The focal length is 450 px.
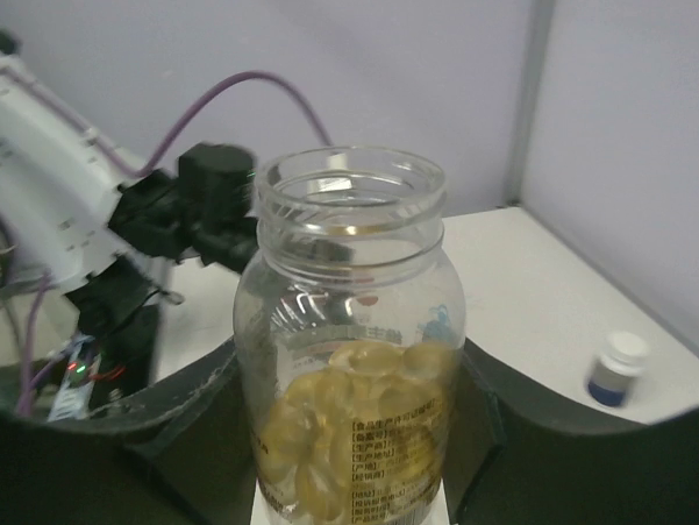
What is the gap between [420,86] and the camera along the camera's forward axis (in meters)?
0.836

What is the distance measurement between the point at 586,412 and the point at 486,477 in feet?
0.071

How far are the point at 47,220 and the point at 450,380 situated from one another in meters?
0.514

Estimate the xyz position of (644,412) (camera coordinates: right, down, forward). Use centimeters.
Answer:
(34.3, 17.4, 51.2)

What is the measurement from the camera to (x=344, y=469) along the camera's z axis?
9.3 centimetres

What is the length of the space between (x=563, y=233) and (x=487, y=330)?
1.130 feet

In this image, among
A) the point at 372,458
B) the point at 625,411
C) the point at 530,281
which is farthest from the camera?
the point at 530,281

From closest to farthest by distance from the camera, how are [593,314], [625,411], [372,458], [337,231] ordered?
1. [337,231]
2. [372,458]
3. [625,411]
4. [593,314]

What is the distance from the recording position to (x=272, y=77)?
762 millimetres

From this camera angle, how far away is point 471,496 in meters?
0.092

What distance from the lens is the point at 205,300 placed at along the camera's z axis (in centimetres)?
71.9

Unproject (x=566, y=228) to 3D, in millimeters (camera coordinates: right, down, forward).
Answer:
(417, -65, 860)

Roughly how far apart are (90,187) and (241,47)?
0.424m

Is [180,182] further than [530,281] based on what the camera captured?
No

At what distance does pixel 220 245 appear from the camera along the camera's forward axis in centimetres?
43.3

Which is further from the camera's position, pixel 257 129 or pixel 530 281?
pixel 257 129

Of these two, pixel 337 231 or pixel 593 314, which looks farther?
pixel 593 314

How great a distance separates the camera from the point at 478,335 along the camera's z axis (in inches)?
24.68

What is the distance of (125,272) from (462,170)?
67.9cm

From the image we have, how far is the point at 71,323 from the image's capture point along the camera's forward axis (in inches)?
26.75

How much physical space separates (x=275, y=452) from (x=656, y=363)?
0.636 metres

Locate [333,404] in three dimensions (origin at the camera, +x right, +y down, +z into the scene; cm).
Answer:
(-0.3, 2.7, 8.5)

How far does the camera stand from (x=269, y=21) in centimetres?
73.0
